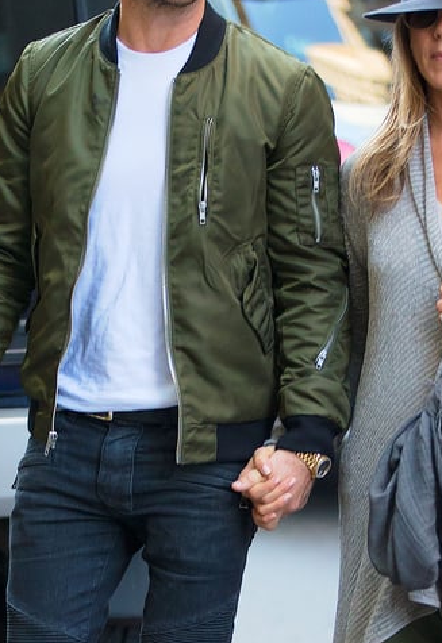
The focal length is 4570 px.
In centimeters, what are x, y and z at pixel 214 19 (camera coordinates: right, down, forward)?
(-1, -51, 777)

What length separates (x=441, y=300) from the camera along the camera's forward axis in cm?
733

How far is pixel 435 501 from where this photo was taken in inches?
285

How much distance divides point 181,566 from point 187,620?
0.30 feet

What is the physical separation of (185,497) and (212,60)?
2.40ft

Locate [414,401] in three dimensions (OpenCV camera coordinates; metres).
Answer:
(0.32, 0.13, 7.57)

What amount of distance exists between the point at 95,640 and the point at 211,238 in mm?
767

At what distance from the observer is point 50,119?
302 inches

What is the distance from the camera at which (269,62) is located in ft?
25.3

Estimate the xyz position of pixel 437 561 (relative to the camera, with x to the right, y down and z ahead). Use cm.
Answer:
(34, 38, 720)

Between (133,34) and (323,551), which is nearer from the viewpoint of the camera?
(133,34)

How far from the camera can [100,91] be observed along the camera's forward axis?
7.61 meters

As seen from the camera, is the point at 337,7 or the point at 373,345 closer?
the point at 373,345

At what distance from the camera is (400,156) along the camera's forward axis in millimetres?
7598

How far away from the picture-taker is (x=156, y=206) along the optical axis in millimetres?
7555

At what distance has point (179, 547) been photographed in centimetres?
760

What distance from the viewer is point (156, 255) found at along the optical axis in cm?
756

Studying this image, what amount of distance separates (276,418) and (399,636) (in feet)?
1.57

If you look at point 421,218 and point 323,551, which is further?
point 323,551

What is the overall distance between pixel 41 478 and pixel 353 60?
9.91 meters

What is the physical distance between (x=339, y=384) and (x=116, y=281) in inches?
16.0
